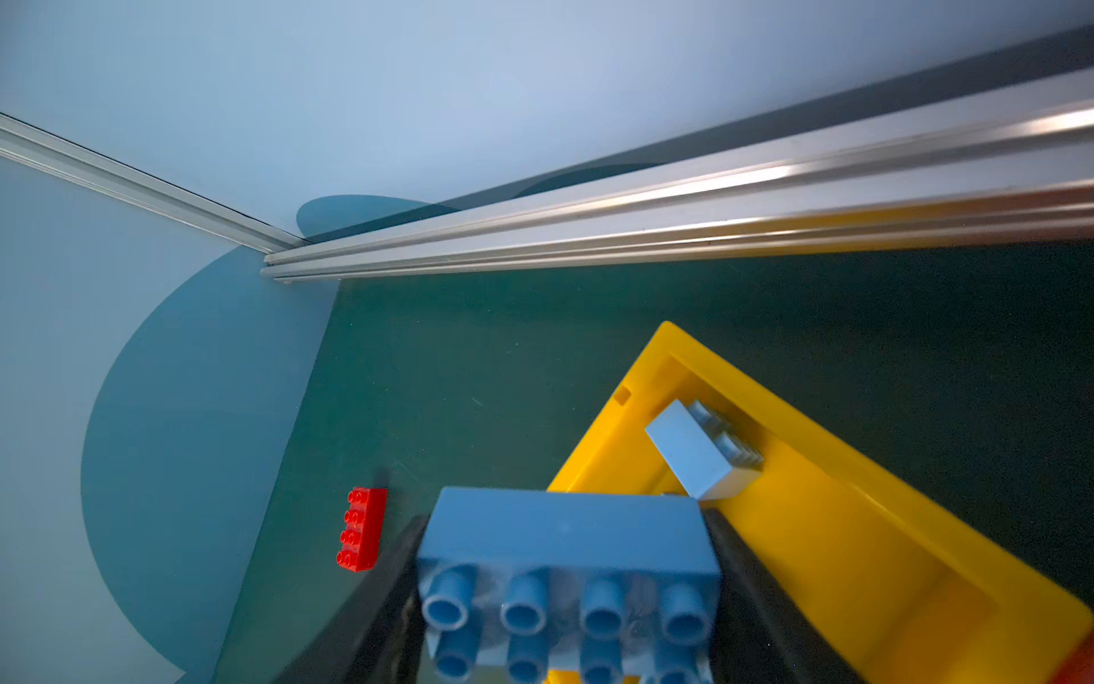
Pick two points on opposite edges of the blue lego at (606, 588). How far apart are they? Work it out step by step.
Real size ≈ 5.9 cm
Edges: (419, 583), (718, 592)
Size in pixels = √((718 - 419)² + (592 - 583)²) = 299 px
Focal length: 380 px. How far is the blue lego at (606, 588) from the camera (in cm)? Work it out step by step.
Depth = focal length × real size / size in pixels = 380 × 5.9 / 299 = 7.5 cm
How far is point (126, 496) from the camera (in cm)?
45.9
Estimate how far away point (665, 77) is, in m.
0.196
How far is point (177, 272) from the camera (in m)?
0.488
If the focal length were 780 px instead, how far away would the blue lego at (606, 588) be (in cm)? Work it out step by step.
Depth = focal length × real size / size in pixels = 780 × 5.9 / 299 = 15.4 cm
